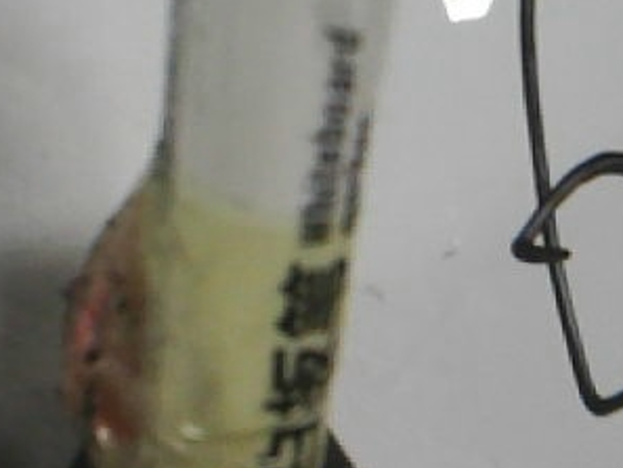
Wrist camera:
(1) Looking at this photo, what's the depth of the spot at <32, 129>?
Solution: approximately 11.1 cm
(2) camera to the spot at <286, 217> distance pls
Solution: approximately 7.4 cm
(3) is the spot at <464, 265> further away than 7.2 cm from cam
Solution: yes
(4) Estimate the real-world distance between the white marker @ <294, 143> and the spot at <24, 259>.
Solution: approximately 4.9 cm
